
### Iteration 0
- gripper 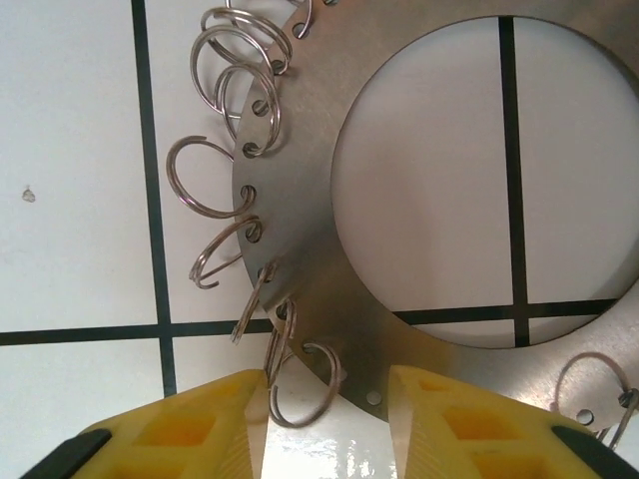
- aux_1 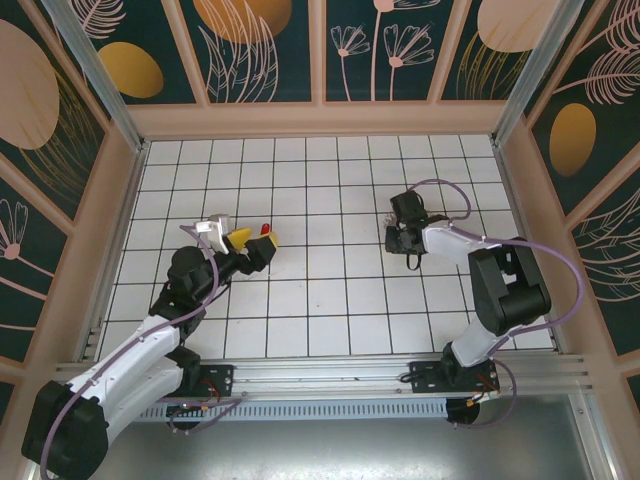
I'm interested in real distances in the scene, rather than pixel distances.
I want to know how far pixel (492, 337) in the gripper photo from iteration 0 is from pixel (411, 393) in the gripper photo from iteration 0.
Just about 4.4 centimeters.
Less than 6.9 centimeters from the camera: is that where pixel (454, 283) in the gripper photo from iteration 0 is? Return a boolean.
False

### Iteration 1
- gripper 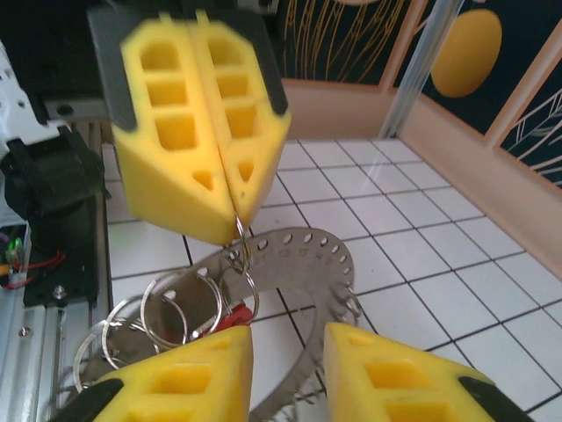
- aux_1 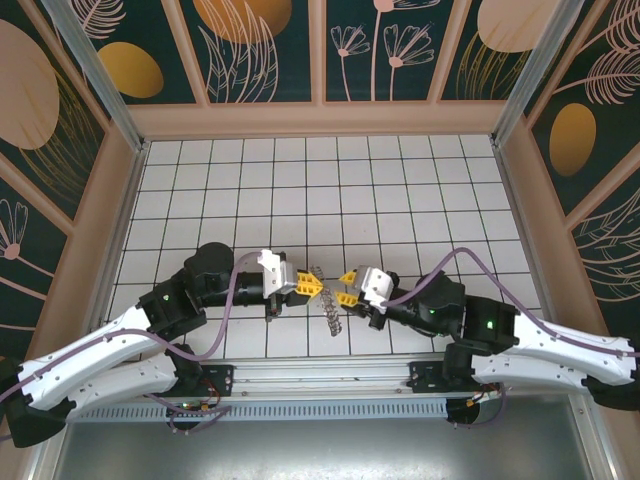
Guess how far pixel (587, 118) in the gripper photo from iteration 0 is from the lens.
It's about 10.3 centimeters away.
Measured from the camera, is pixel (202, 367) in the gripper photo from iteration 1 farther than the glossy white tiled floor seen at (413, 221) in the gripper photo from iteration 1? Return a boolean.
False
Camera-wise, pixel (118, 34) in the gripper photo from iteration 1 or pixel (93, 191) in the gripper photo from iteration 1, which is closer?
Should be pixel (118, 34) in the gripper photo from iteration 1.
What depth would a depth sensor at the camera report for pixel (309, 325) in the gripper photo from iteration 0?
Approximately 10.8 centimeters.
